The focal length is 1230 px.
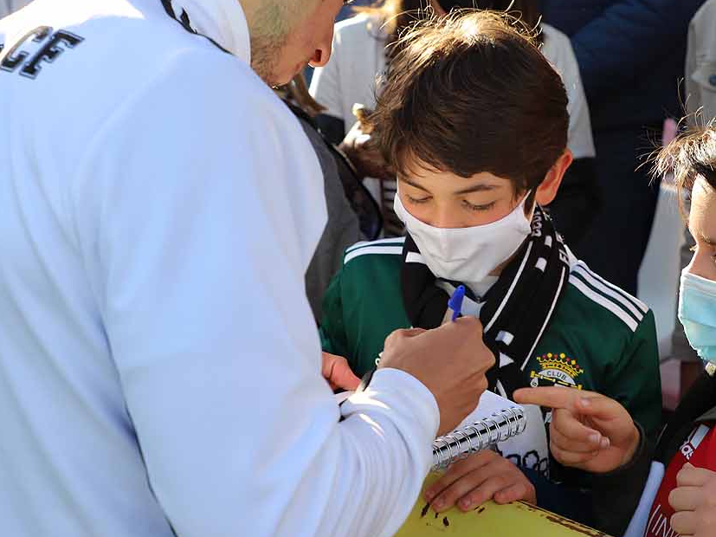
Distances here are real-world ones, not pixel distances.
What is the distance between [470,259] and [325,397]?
1004 mm

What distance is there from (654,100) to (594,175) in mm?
767

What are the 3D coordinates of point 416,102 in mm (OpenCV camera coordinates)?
(107, -307, 2278)

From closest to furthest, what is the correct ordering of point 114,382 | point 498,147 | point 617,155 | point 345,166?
point 114,382
point 498,147
point 345,166
point 617,155

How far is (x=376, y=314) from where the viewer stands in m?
2.31

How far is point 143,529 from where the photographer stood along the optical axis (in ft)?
4.56

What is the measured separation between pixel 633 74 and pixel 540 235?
57.8 inches

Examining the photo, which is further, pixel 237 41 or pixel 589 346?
pixel 589 346

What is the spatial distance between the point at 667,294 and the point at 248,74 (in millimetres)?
3030

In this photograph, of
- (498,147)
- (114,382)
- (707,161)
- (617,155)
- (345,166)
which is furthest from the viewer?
(617,155)

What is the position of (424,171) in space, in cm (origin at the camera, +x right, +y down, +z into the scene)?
(12, -18, 226)

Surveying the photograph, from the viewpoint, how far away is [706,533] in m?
1.54

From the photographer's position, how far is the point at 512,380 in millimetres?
2168

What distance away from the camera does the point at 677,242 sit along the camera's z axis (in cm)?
405

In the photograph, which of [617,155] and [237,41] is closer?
[237,41]

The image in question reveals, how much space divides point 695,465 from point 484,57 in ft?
2.82

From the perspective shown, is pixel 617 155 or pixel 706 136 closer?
pixel 706 136

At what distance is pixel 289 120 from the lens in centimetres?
139

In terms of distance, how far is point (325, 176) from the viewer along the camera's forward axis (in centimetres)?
278

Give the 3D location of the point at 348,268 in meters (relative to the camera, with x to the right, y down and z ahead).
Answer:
(-0.02, 0.00, 2.40)

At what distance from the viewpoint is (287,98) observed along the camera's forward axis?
10.4ft

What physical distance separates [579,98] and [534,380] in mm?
1237

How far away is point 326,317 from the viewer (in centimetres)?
243
